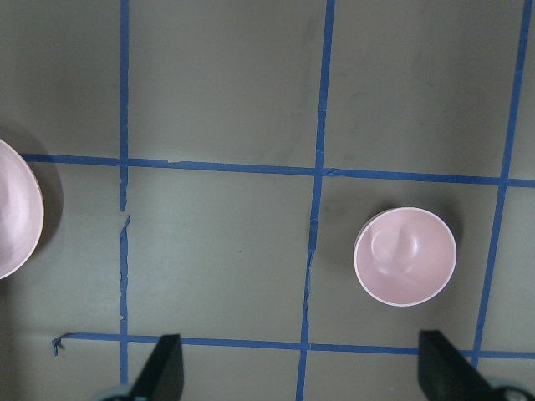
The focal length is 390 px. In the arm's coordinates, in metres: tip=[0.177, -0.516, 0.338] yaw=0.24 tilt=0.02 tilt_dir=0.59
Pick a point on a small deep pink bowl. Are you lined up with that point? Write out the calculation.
Small deep pink bowl: at (405, 256)
Going straight down, the gripper lands at: (276, 221)
Gap right in the image ≈ 0.163 m
Gap up in the image ≈ -0.049 m
Image right, in the arm's axes = (cos(yaw), sin(yaw)) = (cos(0.24), sin(0.24)) = (0.971, 0.238)
Image up, in the arm's axes = (-sin(yaw), cos(yaw)) = (-0.238, 0.971)
Move = gap right * image right + gap up * image up = 0.163 * (0.971, 0.238) + (-0.049) * (-0.238, 0.971) = (0.170, -0.009) m
New position = tip + move = (0.177, -0.516) + (0.170, -0.009) = (0.347, -0.525) m
Length of the move = sqrt(0.170^2 + (-0.009)^2) = 0.170 m
Lined up (within 0.02 m)? 0.170 >= 0.02, so no
